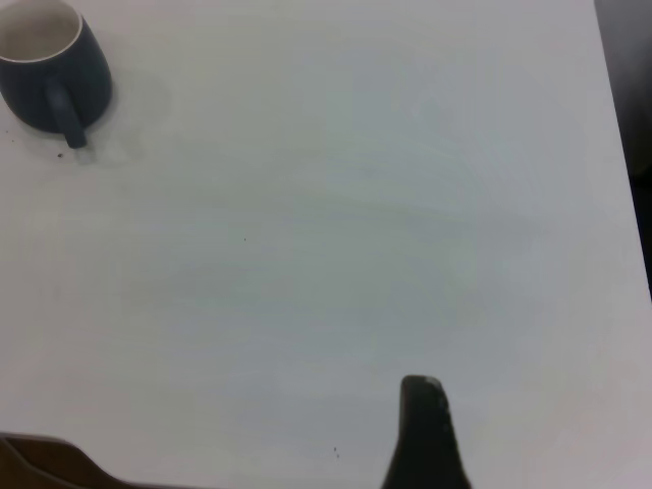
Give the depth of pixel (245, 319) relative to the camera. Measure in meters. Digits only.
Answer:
0.488
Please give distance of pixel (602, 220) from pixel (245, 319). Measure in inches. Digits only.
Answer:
12.5
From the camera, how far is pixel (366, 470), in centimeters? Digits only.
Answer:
43.9
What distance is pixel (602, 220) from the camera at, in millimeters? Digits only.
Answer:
542
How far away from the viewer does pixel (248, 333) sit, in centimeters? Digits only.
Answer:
48.3
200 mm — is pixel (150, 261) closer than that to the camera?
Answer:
no
